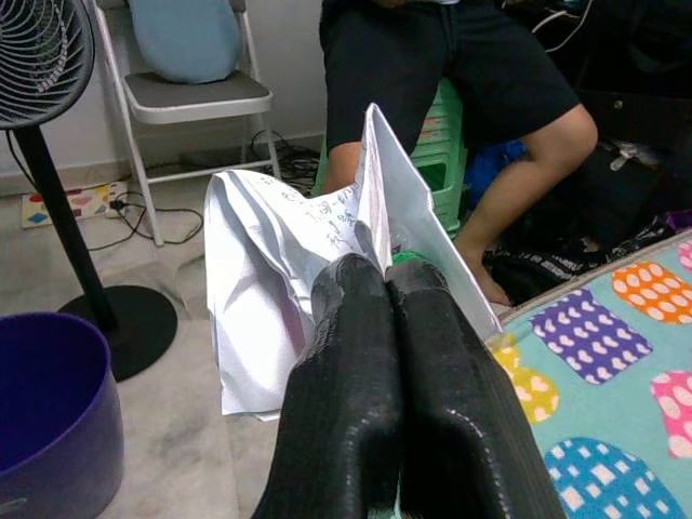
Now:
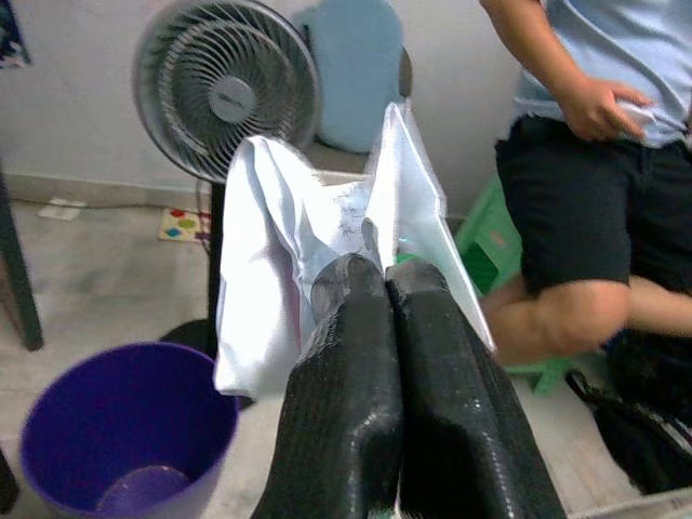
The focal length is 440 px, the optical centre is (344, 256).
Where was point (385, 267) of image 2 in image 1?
moved
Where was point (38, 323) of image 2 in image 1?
out of view
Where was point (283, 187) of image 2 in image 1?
moved
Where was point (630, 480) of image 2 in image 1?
hidden
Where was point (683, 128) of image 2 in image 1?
out of view
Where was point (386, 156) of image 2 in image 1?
moved
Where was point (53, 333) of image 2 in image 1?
out of view
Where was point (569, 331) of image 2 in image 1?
hidden
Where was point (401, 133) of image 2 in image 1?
moved
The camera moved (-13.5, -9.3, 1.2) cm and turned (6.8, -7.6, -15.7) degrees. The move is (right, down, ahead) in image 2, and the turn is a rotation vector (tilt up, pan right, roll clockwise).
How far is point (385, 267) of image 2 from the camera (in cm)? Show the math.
Match in image 1: it moved, so can't triangulate
Estimated depth: about 10.8 cm
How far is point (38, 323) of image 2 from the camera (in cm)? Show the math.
Match in image 1: out of view, so can't triangulate
Estimated depth: about 95.2 cm
